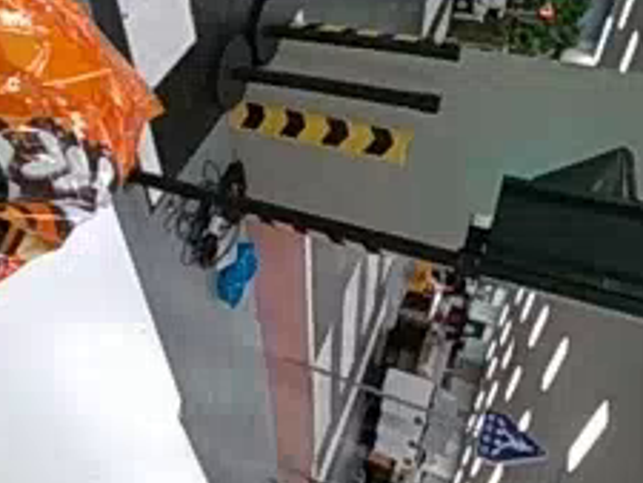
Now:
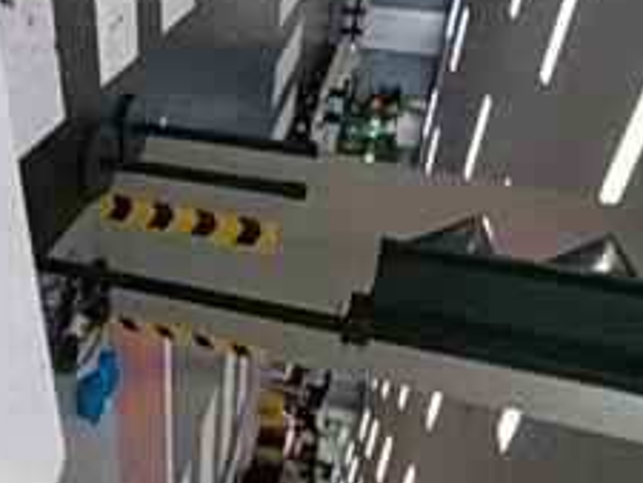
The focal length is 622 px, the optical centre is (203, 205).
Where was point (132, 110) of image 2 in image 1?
[265, 13]
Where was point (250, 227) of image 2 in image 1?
[381, 137]
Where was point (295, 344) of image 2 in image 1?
hidden
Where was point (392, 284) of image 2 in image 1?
[510, 223]
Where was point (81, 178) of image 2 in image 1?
[213, 95]
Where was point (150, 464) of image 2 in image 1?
[290, 332]
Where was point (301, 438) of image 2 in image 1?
[449, 302]
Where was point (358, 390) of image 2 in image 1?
hidden
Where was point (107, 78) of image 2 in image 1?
out of view
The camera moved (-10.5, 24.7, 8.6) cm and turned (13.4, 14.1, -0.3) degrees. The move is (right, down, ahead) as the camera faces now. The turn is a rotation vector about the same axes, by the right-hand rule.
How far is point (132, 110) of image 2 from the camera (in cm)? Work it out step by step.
Same point in image 1: (265, 13)
Lens distortion: small
Without the rotation = (265, 13) rotated by (-13.4, -14.1, 0.3) degrees = (112, 164)
Parallax in y = 164 - 110 = 54 px
Pixels from centre = 164 - 205 = -41 px
Depth = (focal length · move down - pixels from centre · move ahead) / parallax = (622 · 24.7 - (-41) · 8.6) / 54 = (15363.4 - (-352.6)) / 54 = 15716 / 54 = 291.0 cm
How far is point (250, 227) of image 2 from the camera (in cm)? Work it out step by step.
Same point in image 1: (381, 137)
Lens distortion: small
Without the rotation = (381, 137) rotated by (-13.4, -14.1, 0.3) degrees = (223, 284)
Parallax in y = 284 - 227 = 57 px
Pixels from centre = 284 - 205 = 79 px
Depth = (focal length · move down - pixels from centre · move ahead) / parallax = (622 · 24.7 - 79 · 8.6) / 57 = (15363.4 - 679.4) / 57 = 14684 / 57 = 257.6 cm
